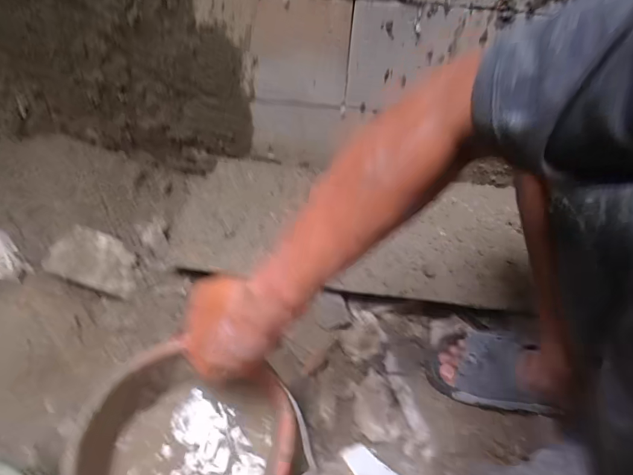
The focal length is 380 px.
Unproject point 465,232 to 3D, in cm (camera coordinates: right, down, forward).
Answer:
(31.3, -1.1, 79.7)

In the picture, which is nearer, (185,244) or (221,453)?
(221,453)

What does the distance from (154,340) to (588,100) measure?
28.46 inches

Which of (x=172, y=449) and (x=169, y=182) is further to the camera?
(x=169, y=182)

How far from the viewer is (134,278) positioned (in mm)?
752

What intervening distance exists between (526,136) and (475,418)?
540 mm

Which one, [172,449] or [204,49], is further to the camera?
[204,49]

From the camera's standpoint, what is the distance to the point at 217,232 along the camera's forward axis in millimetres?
771

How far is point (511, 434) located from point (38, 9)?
1.13 metres

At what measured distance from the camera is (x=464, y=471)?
1.874ft

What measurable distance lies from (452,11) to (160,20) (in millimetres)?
507

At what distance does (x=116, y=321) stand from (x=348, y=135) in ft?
1.96

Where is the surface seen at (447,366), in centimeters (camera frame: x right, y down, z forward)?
(22.2, 22.0, 64.6)

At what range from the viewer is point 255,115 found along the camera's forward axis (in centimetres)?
79.9

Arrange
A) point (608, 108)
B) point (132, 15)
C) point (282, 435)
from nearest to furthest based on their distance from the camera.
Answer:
point (608, 108)
point (282, 435)
point (132, 15)

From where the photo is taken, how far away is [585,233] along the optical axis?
0.41m

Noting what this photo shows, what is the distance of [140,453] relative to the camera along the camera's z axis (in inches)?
18.72

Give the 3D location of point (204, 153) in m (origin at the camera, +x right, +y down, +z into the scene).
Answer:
(-0.274, -0.205, 0.925)

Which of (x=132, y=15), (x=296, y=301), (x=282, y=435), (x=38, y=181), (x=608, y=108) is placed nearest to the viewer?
(x=608, y=108)

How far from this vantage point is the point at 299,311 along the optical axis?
348 millimetres

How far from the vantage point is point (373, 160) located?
300 millimetres

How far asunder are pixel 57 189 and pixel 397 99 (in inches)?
31.04

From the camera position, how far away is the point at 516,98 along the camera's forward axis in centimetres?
24.6
